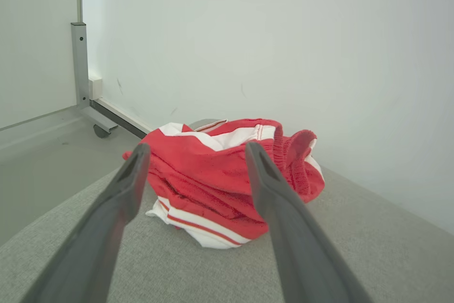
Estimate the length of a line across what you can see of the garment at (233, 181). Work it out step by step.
Actual size ≈ 13.6 cm
Edges: (230, 121), (237, 246)
Size in the image = √((237 − 230)² + (246 − 121)²) = 125 px
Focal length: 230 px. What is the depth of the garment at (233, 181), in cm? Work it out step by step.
Depth = focal length × actual size / size in the image = 230 × 13.6 / 125 = 25.0 cm
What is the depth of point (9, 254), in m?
0.221
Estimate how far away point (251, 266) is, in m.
0.241
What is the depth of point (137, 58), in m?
0.779
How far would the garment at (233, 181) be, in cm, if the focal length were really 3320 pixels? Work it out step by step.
Depth = focal length × actual size / size in the image = 3320 × 13.6 / 125 = 361.2 cm
